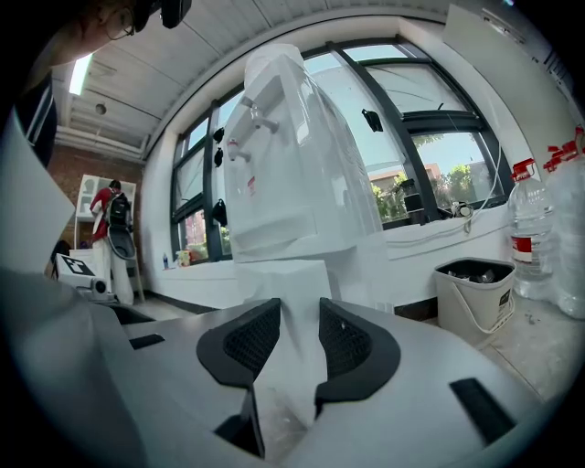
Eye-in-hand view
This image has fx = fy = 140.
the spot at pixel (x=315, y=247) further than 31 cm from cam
No
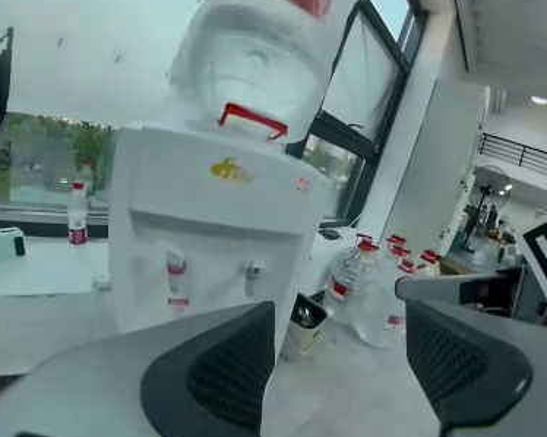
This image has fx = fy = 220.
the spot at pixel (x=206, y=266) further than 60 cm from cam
No
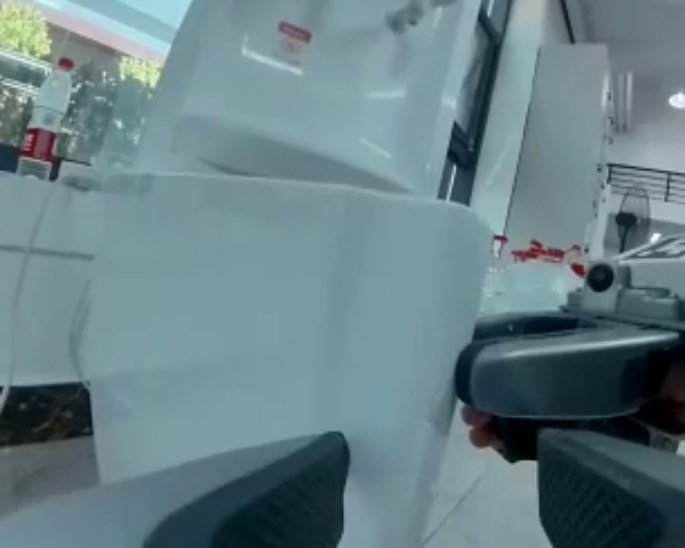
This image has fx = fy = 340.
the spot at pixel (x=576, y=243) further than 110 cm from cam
Yes
